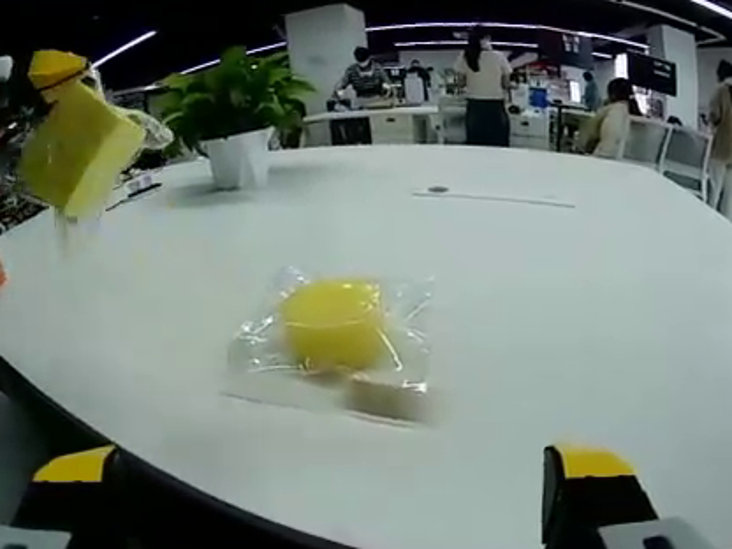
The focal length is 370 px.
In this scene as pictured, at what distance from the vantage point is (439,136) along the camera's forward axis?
3.183 metres

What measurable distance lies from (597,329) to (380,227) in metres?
0.313

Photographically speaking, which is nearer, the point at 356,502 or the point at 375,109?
the point at 356,502

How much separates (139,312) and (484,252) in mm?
398

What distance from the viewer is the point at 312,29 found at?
486.4 centimetres

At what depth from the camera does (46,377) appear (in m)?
0.253

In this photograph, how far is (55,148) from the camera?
174 millimetres

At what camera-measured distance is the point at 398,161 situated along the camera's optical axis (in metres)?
0.911

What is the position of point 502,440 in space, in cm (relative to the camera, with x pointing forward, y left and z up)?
(19.6, -8.4, -9.8)

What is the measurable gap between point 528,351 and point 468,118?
9.081 ft

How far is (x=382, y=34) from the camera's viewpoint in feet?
17.567

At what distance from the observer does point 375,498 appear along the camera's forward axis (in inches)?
6.71

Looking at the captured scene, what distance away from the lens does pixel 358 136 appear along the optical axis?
3565mm

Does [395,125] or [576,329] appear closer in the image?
[576,329]

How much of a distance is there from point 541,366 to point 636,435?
0.092 m

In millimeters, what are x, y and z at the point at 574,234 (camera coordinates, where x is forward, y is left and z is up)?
(455, -290, 57)

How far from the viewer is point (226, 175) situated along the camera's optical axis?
30.50 inches

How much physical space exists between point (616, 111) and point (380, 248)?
2365 mm

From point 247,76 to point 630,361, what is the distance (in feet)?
2.622

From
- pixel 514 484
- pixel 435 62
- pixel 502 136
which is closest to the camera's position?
pixel 514 484

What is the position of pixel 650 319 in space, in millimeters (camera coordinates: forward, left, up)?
(277, -275, -39)

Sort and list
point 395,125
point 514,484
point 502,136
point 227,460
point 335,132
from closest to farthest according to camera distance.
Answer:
point 514,484 → point 227,460 → point 502,136 → point 395,125 → point 335,132

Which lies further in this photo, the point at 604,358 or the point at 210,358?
the point at 210,358
